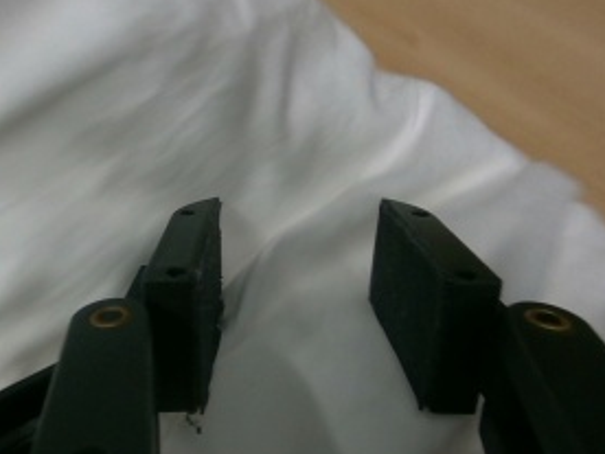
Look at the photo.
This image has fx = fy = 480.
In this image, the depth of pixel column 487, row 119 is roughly 17.3 cm.
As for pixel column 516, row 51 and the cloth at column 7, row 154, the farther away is pixel column 516, row 51.
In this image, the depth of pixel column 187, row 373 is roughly 8.0 cm.
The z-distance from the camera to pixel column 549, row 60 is 18.9 cm.
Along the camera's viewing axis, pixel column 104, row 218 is 13.1 cm out.
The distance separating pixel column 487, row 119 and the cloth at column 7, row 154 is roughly 16.1 cm.
